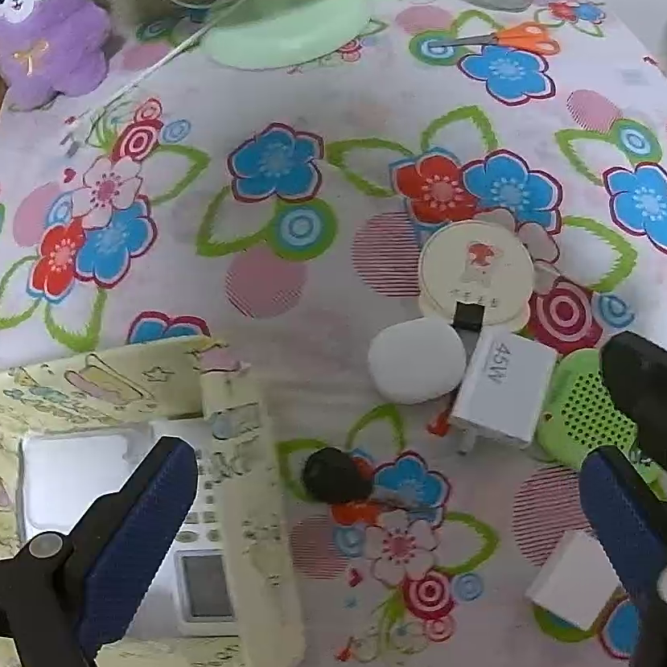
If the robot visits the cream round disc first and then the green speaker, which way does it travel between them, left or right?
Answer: right
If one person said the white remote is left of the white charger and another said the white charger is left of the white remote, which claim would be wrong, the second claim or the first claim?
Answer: the second claim
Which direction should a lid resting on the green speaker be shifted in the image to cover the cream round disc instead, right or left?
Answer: left
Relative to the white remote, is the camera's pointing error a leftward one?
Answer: no
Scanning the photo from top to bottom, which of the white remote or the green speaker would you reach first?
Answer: the green speaker
